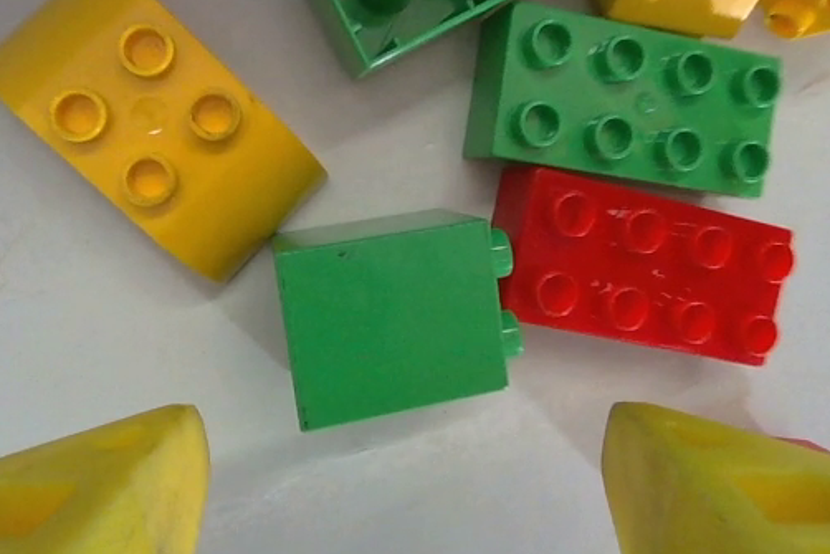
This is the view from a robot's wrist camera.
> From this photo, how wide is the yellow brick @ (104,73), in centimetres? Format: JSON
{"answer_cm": 3.1}
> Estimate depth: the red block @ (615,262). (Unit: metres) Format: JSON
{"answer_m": 0.134}
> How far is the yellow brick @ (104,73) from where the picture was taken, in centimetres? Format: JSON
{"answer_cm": 11.4}
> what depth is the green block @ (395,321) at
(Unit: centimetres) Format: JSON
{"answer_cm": 11.4}
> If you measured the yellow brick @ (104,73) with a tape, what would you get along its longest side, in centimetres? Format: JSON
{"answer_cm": 6.0}
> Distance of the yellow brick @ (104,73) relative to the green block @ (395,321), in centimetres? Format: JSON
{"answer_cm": 6.7}
